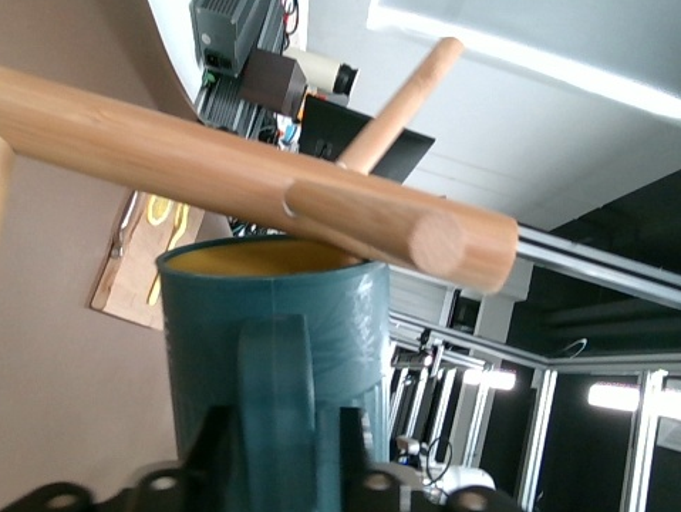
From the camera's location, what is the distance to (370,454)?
0.456ft

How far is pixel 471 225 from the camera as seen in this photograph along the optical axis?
0.511 ft

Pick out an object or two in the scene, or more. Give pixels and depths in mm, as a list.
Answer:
- cup [273, 310]: 146 mm
- rack [177, 161]: 152 mm

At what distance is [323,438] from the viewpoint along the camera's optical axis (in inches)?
6.08

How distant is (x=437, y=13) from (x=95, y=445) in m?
2.760

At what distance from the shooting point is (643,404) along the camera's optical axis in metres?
1.430

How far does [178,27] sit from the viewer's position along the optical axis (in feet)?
2.114

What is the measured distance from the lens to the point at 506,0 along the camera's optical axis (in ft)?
8.870

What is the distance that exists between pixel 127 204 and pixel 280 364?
0.568 metres

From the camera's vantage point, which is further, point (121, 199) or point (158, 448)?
point (158, 448)

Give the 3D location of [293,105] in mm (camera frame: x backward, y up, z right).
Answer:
(-895, 247, -77)

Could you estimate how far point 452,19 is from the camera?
9.583 ft

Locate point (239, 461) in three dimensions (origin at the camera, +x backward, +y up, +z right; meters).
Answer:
(-0.143, -0.053, -0.026)

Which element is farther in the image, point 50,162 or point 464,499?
point 50,162

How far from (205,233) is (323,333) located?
3.307 feet

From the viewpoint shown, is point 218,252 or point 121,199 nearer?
point 218,252

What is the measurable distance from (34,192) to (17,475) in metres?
0.328

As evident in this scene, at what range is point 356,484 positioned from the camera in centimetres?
12.0
